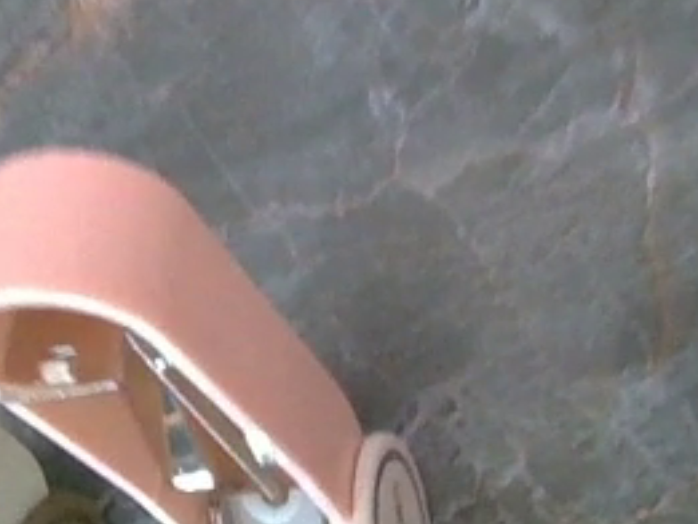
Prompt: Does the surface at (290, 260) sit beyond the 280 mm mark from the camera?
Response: No.

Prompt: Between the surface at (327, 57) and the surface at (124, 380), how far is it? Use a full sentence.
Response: The actual distance between the surface at (124, 380) and the surface at (327, 57) is close to 66 mm.

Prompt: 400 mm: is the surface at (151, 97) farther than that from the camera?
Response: No.

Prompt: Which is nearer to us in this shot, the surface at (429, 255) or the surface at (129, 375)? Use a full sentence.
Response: Measured from the camera, the closer of the surface at (429, 255) and the surface at (129, 375) is the surface at (129, 375).

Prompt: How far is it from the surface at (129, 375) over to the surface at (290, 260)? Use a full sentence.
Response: In the real scene, the surface at (129, 375) and the surface at (290, 260) are separated by 50 mm, point to point.

